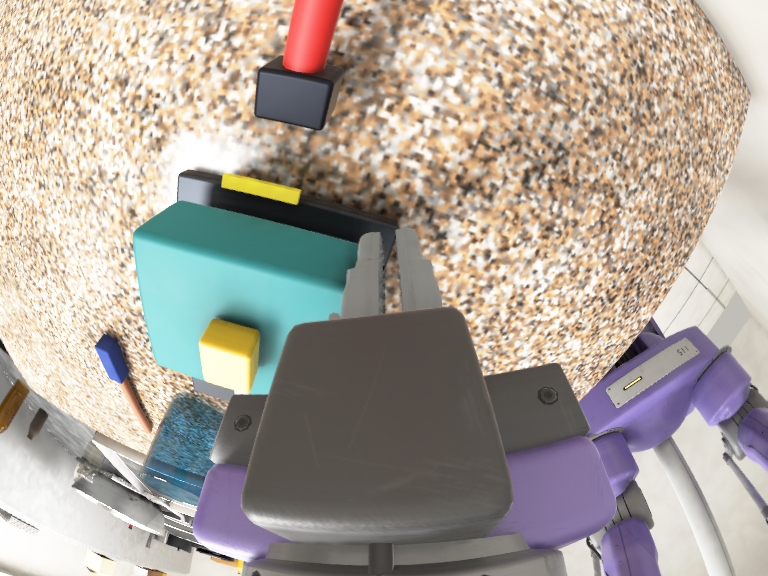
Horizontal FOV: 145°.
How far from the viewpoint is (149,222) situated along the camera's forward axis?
13.1cm

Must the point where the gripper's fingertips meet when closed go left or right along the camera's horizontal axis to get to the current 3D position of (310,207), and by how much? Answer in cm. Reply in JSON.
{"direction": "left", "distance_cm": 5.3}

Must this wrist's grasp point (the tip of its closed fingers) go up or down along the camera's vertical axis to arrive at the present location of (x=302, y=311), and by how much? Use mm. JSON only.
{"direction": "down", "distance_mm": 36}

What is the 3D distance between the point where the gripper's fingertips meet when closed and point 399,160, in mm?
70

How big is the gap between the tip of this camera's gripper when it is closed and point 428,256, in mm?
78

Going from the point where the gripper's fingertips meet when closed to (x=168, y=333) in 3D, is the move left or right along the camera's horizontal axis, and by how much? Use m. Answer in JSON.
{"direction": "left", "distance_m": 0.139}

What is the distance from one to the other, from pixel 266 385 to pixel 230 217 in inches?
4.31

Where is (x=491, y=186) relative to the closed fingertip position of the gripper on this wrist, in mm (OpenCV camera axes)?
(76, -51, 40)

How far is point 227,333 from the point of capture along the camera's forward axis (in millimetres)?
144

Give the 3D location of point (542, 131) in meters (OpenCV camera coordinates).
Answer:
(0.117, -0.115, 0.182)

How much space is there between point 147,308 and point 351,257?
13.2 cm

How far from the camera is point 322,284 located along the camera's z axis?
143 millimetres

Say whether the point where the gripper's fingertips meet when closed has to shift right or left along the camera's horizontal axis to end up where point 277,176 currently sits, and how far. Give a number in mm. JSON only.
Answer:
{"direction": "left", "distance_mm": 79}

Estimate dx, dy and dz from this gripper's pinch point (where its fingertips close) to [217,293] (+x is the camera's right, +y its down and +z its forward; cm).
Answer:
(-9.0, 2.7, -2.4)

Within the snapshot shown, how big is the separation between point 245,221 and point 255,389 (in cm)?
11.0

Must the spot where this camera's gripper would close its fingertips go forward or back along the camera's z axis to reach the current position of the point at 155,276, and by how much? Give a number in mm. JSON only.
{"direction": "back", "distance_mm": 32}

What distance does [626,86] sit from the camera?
15.3 cm

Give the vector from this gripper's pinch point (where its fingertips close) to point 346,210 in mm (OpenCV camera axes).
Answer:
(-29, -28, 35)

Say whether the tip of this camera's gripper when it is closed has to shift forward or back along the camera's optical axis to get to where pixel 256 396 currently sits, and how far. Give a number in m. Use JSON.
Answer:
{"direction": "back", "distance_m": 0.101}

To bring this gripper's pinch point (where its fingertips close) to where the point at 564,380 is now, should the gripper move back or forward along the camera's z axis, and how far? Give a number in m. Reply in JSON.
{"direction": "back", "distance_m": 0.110}
